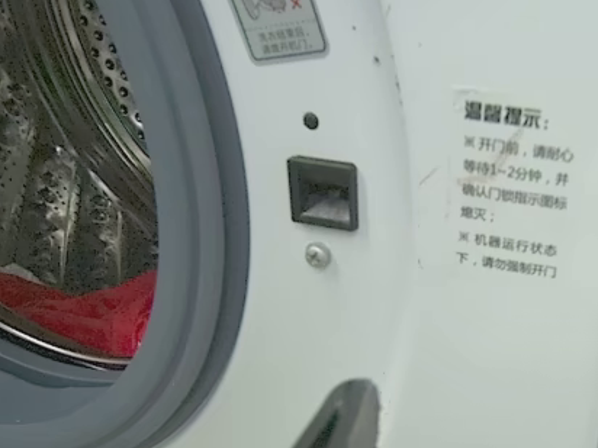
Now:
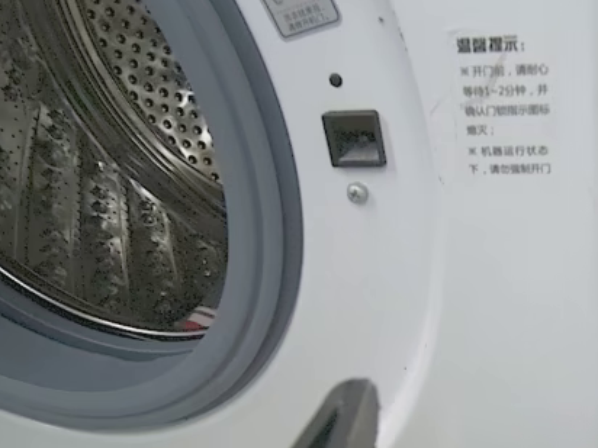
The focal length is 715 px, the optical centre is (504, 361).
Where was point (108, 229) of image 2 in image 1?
[52, 220]
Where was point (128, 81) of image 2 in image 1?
[104, 66]
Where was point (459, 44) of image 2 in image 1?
[468, 107]
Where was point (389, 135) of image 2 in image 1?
[366, 197]
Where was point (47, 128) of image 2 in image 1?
[4, 101]
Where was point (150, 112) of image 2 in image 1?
[122, 102]
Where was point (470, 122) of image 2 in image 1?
[467, 202]
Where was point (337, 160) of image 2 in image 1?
[299, 213]
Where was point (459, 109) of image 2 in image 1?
[455, 185]
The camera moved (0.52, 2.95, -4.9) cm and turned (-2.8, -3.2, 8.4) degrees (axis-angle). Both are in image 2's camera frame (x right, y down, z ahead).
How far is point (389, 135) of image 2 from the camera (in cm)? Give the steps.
Match in image 1: (366, 197)
Lens distortion: small
Corrected for the turn = (366, 197) rotated by (2.8, 3.2, -8.4) degrees = (381, 181)
Disparity in y = 181 − 135 = 46 px
Pixels from centre = 181 − 361 = -180 px
Depth = (focal length × move down − pixels from centre × move ahead) ÷ disparity = (715 × 2.95 − (-180) × (-4.9)) ÷ 46 = (2109.25 − 882) ÷ 46 = 1227.25 ÷ 46 = 26.7 cm
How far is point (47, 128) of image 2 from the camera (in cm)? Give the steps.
Match in image 1: (4, 101)
Lens distortion: too large to triangulate
Estimated depth ≈ 66.6 cm
